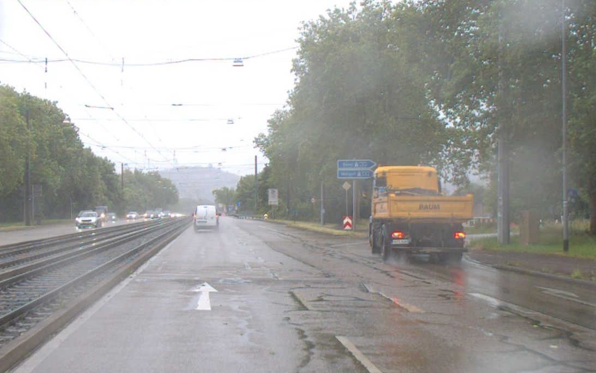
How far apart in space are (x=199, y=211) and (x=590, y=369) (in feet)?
170

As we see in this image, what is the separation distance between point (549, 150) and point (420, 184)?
6.73 meters

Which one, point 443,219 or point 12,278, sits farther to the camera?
point 443,219

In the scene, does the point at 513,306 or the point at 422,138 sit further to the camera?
the point at 422,138

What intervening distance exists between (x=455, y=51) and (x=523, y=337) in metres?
33.9

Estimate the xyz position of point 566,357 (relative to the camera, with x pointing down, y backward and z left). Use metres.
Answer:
(1.77, -9.69, -2.91)

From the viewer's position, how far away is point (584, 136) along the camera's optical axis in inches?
1250

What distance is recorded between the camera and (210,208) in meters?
59.8

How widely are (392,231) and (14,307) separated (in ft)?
45.1

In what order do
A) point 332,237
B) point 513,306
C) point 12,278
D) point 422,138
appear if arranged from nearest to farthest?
1. point 513,306
2. point 12,278
3. point 332,237
4. point 422,138

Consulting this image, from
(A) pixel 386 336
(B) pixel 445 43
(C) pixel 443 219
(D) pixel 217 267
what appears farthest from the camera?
(B) pixel 445 43

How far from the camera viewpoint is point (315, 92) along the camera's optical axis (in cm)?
6550

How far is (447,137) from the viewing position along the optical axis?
2636 inches

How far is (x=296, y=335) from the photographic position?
36.5ft

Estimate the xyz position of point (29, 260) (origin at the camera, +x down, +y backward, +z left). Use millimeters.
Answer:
(2298, -28292, 8758)

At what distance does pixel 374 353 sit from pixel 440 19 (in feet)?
123

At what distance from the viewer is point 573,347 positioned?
34.1 feet

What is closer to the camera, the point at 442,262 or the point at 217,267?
the point at 217,267

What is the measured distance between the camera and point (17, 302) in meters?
16.3

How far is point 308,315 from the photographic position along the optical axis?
12.9m

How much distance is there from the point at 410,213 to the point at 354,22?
42059 millimetres

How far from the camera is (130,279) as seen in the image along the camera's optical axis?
61.2 feet

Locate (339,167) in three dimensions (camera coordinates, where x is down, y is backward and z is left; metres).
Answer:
(-1.17, -57.78, -2.69)
